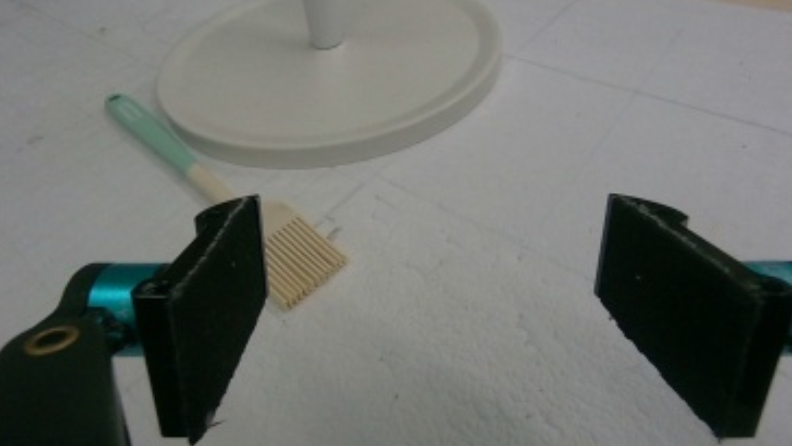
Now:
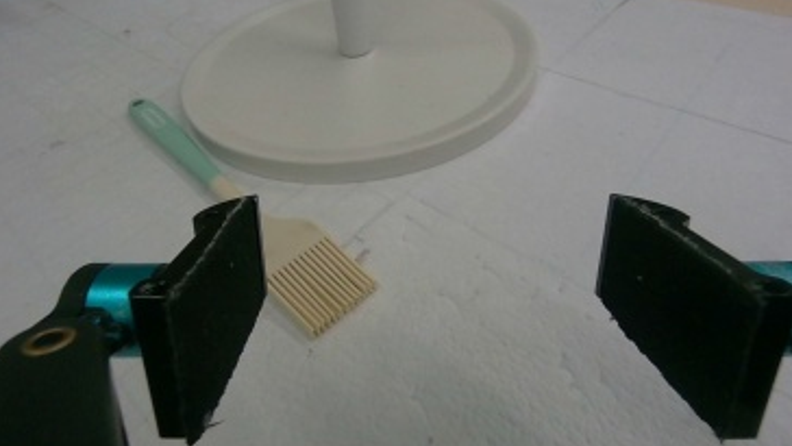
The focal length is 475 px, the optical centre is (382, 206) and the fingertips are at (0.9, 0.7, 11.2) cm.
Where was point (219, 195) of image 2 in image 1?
[196, 183]
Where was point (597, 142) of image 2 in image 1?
[556, 123]
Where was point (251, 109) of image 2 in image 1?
[225, 101]
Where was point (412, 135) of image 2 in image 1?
[380, 121]
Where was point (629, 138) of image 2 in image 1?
[586, 118]
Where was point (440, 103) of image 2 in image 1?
[408, 90]
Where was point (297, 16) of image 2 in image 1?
[269, 11]
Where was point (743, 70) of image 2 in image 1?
[694, 54]
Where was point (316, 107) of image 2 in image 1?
[289, 97]
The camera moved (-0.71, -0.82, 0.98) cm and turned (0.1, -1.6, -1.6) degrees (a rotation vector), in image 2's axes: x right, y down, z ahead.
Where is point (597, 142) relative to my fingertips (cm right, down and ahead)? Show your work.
Same point in image 1: (556, 123)
Lens distortion: small
Corrected for the turn = (556, 123) rotated by (-0.1, 1.6, 1.6) degrees = (573, 128)
Parallax in x = 573 − 597 = -24 px
Pixels from centre = 573 − 382 = 191 px
Depth = (focal length × move right − pixels from centre × move ahead) / parallax = (475 × (-0.71) − 191 × 0.98) / (-24) = (-337.25 − 187.18) / (-24) = -524.43 / (-24) = 21.9 cm
Right of the camera = (x − centre x) × depth / focal length = (597 − 382) × 21.9 / 475 = 9.9 cm
Down from the camera = (y − centre y) × depth / focal length = (142 − 206) × 21.9 / 475 = -3.0 cm
Offset = (right, down, depth) − fingertips = (9.9, -3.0, 21.9) − (0.9, 0.7, 11.2) = (9.0, -3.7, 10.7) cm
Would closing now pinch that exact spot? no
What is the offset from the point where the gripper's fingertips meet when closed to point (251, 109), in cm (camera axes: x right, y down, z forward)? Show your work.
Same point in image 1: (225, 101)
Lens distortion: small, but there's too little parallax to triangulate reliably
Depth ≈ 25.2 cm
Right of the camera = (x − centre x) × depth / focal length = (251 − 382) × 25.2 / 475 = -6.9 cm
Down from the camera = (y − centre y) × depth / focal length = (109 − 206) × 25.2 / 475 = -5.1 cm
Offset = (right, down, depth) − fingertips = (-6.9, -5.1, 25.2) − (0.9, 0.7, 11.2) = (-7.8, -5.8, 14.0) cm
Would closing now pinch that exact spot? no
